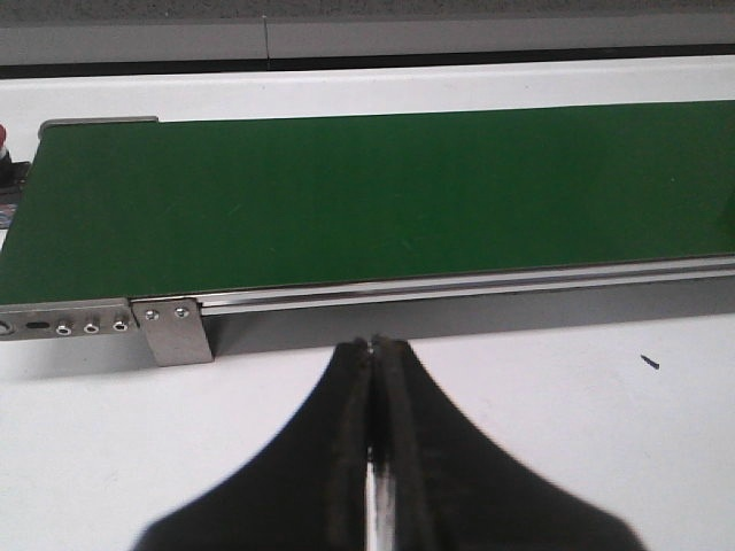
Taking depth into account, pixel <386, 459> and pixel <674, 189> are 36 centimetres apart.
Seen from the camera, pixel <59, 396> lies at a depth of 34 centimetres.
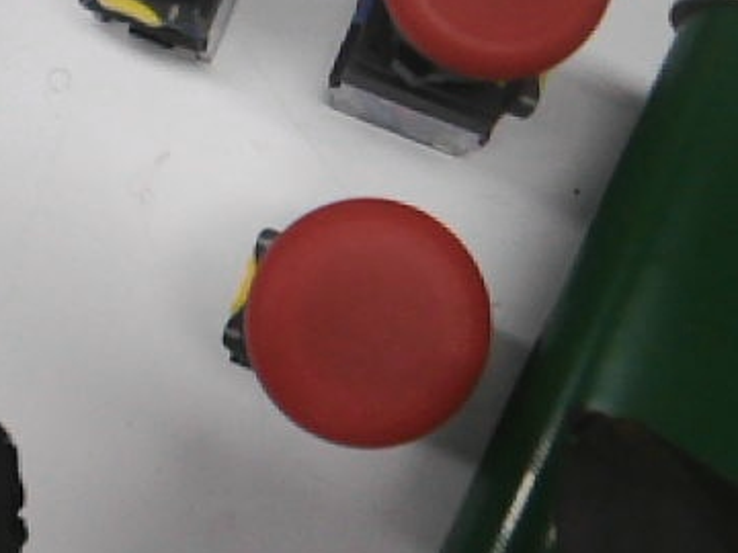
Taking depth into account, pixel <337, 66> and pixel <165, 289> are 6 centimetres apart.
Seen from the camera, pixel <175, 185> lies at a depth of 23 centimetres.
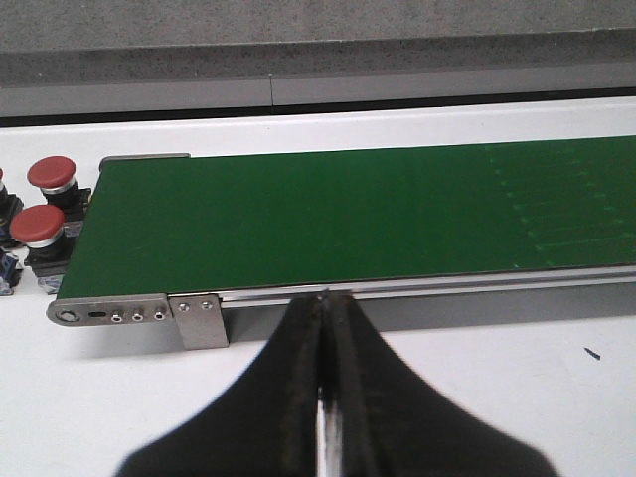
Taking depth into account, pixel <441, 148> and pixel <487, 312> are 15 centimetres apart.
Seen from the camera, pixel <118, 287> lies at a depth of 34 centimetres.
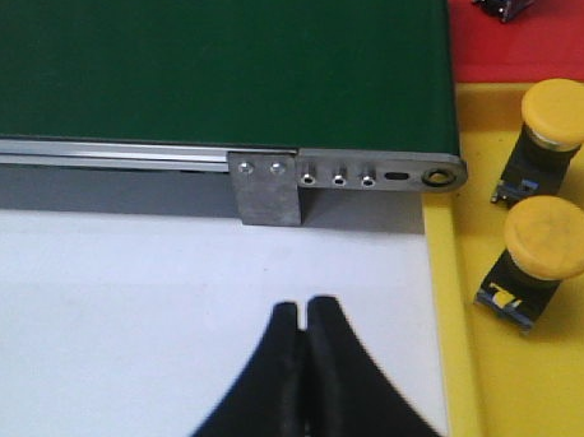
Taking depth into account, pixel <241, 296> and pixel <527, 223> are 15 centimetres apart.
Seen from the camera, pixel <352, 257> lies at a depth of 35 centimetres.
